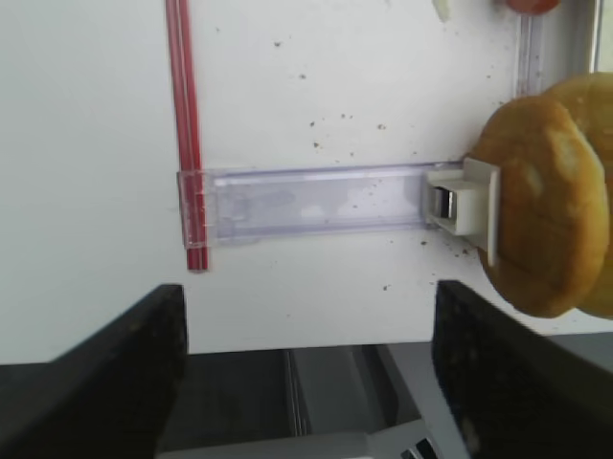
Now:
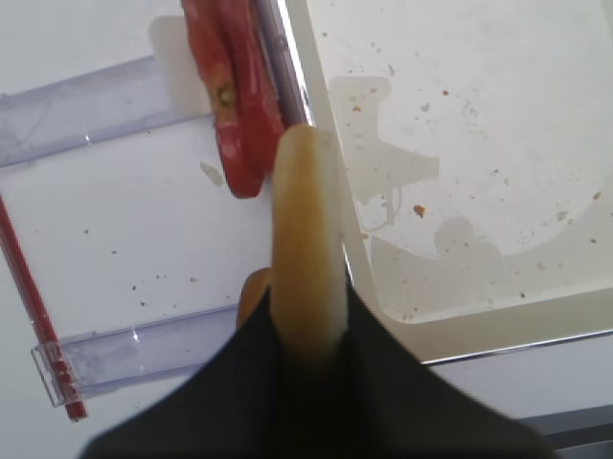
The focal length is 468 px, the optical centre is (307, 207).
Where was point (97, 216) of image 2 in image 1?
[296, 30]
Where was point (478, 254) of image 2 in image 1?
out of view
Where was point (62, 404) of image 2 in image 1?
[188, 248]
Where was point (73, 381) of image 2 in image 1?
[209, 221]
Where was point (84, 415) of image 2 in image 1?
[206, 269]
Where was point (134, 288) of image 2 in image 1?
[312, 124]
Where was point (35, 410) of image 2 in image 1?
[148, 254]
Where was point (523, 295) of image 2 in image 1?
out of view
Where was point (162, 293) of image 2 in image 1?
[343, 135]
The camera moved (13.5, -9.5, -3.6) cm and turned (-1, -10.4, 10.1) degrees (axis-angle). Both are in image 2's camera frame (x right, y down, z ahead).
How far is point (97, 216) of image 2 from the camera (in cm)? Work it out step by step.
In image 1: (296, 30)
Lens distortion: small
Corrected for the turn = (296, 30) rotated by (1, 10.4, -10.1) degrees = (349, 17)
Parallax in x = 349 - 97 = 252 px
Pixels from centre = 349 - 307 = 42 px
Depth = (focal length * move right - pixels from centre * move ahead) / parallax = (468 * 13.5 - 42 * (-3.6)) / 252 = (6318 - (-151.2)) / 252 = 6469.2 / 252 = 25.7 cm
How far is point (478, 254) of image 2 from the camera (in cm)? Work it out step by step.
In image 1: out of view, so can't triangulate
Estimated depth ≈ 24.1 cm
